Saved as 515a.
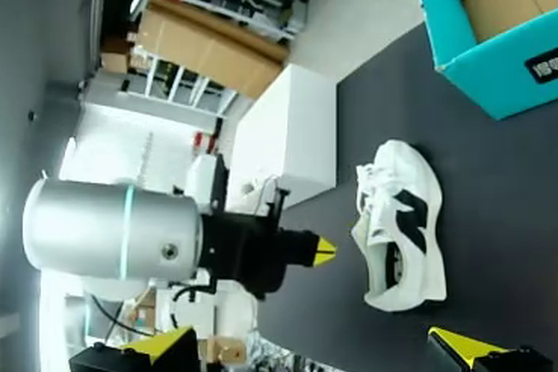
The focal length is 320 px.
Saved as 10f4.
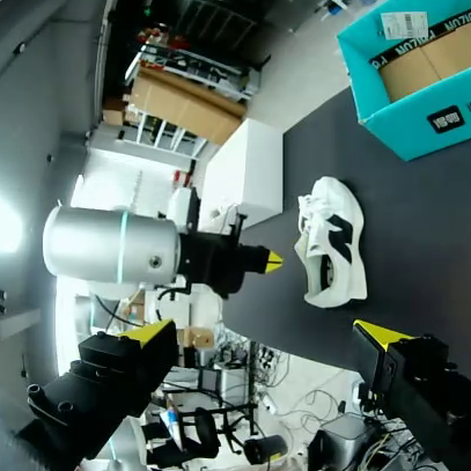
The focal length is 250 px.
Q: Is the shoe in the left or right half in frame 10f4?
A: right
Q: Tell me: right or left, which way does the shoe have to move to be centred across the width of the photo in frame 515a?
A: left
